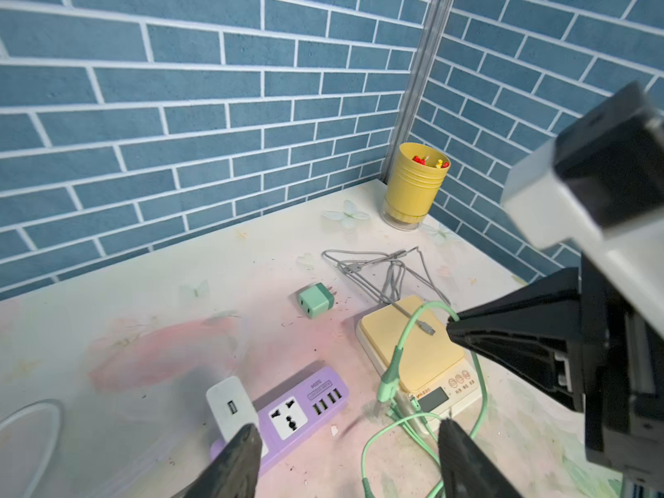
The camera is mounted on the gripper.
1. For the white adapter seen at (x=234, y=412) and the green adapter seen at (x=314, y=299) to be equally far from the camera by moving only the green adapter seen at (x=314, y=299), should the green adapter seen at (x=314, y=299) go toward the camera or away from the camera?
Toward the camera
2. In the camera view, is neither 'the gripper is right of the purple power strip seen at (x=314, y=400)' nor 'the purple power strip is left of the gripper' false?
Yes
